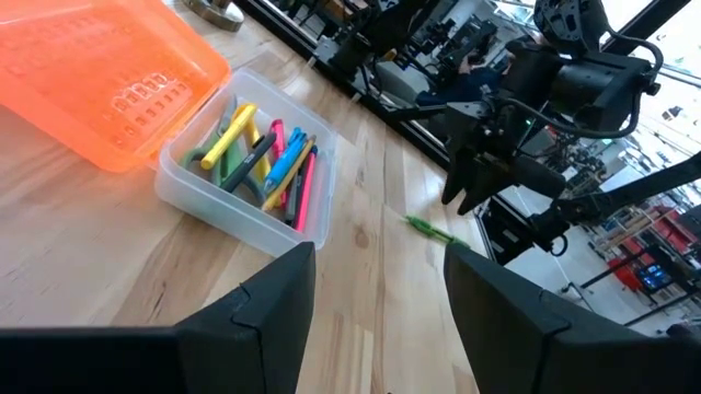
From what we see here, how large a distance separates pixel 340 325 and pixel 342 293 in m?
0.03

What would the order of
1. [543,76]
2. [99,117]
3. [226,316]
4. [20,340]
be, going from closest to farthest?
[20,340]
[226,316]
[99,117]
[543,76]

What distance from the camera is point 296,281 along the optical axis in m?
0.08

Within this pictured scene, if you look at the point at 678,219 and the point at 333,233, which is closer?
the point at 333,233

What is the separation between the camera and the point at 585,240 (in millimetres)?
3898

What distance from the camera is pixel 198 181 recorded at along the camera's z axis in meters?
0.23

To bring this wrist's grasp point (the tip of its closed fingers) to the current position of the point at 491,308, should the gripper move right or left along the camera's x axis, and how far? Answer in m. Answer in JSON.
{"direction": "right", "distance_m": 0.021}

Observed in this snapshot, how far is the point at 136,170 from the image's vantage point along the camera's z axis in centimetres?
25.3

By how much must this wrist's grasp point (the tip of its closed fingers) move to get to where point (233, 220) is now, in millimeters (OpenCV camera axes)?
(-94, -5, 141)

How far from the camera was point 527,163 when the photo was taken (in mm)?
375

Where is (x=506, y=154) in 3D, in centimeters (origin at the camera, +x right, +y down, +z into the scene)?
(17.6, -5.2, 40.5)

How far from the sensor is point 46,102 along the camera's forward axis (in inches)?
7.87

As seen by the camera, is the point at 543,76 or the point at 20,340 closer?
the point at 20,340

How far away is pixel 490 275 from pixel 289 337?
49 millimetres

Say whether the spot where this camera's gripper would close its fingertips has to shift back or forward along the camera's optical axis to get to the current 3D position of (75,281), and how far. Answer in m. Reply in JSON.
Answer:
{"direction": "forward", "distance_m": 0.072}

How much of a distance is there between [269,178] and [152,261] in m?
0.12

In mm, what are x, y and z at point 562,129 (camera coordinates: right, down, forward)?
(219, -74, 368)

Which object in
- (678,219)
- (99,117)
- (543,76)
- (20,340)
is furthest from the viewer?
(678,219)

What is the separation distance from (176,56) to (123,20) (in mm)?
53

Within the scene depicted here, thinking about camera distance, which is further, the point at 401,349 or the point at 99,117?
the point at 401,349

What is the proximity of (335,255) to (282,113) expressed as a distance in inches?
7.40

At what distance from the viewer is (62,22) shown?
11.01 inches

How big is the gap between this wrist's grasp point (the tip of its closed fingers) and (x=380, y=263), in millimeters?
266

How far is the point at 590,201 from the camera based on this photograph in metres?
0.79

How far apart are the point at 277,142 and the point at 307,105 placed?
7.05 inches

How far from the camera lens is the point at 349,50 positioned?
66.7 centimetres

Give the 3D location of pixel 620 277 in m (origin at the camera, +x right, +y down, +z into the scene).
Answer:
(2.683, 0.771, 3.517)
